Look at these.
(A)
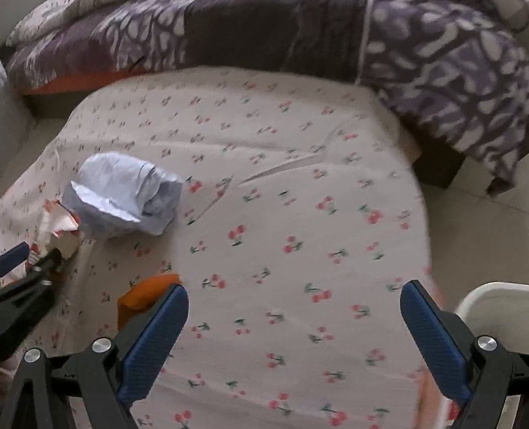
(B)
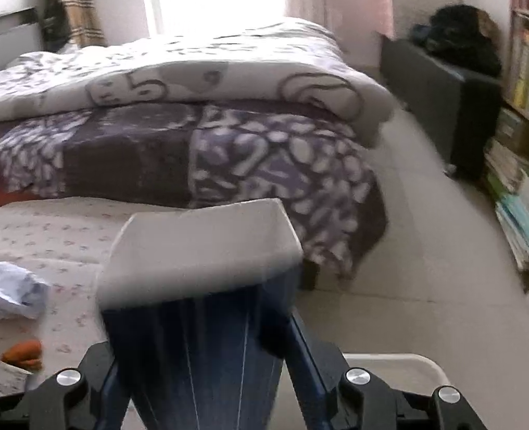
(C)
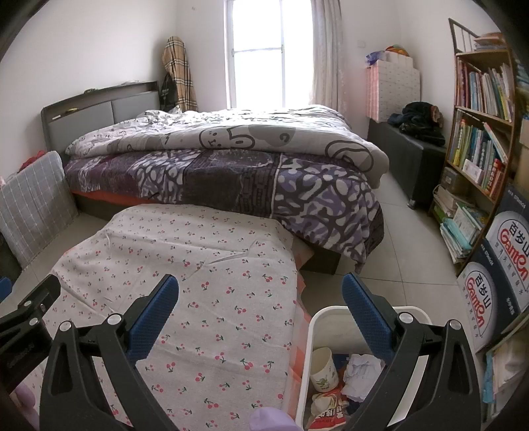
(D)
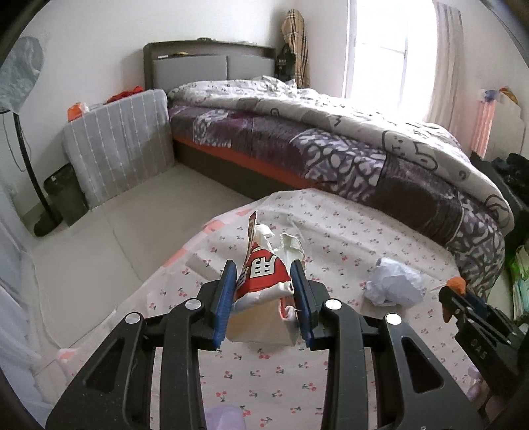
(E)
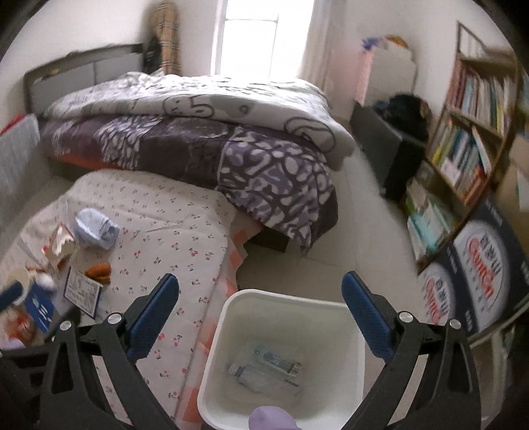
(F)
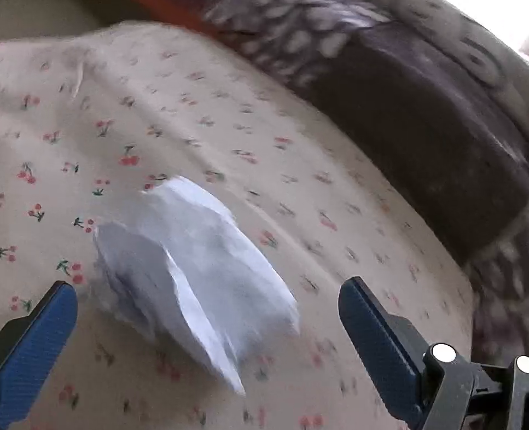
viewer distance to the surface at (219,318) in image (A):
19 cm
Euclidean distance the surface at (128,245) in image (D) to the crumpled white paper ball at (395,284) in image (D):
87 cm
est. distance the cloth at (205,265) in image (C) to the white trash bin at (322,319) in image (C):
22 cm
